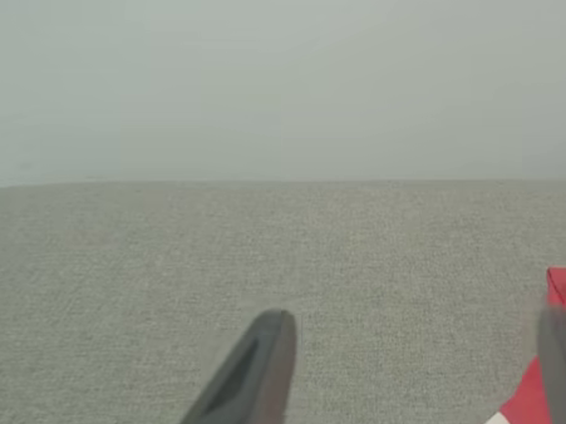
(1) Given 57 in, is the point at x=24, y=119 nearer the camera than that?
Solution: yep
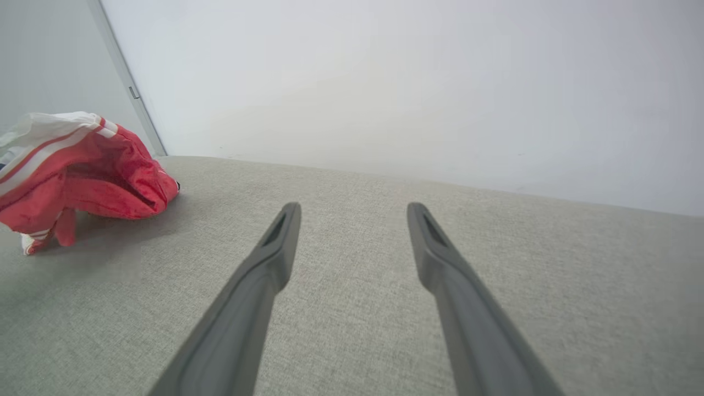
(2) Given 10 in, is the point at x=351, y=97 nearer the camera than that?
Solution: nope
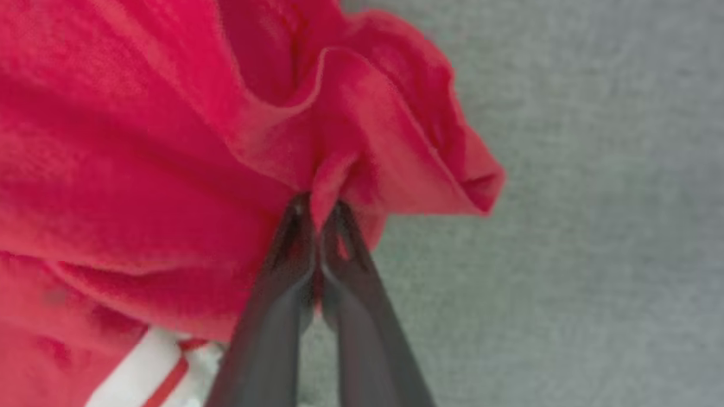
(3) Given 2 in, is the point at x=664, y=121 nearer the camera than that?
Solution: nope
